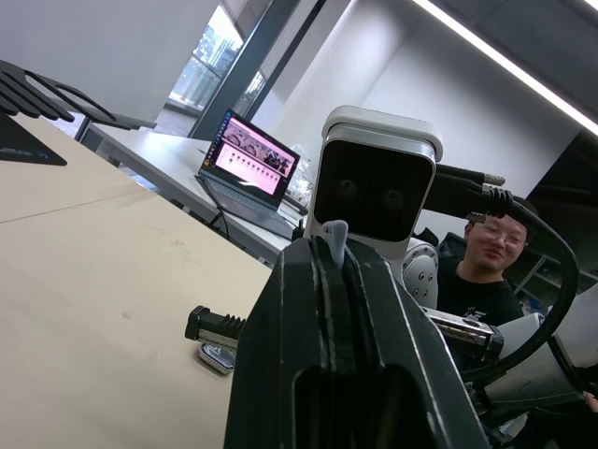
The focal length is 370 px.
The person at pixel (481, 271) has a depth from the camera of 97 centimetres.
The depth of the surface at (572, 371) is 24 centimetres.
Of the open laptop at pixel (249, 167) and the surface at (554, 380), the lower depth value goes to the surface at (554, 380).
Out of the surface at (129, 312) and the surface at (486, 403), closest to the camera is the surface at (486, 403).
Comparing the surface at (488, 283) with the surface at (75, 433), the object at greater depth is the surface at (488, 283).
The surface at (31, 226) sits 36 centimetres from the camera.
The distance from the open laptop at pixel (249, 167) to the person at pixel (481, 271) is 77 centimetres.
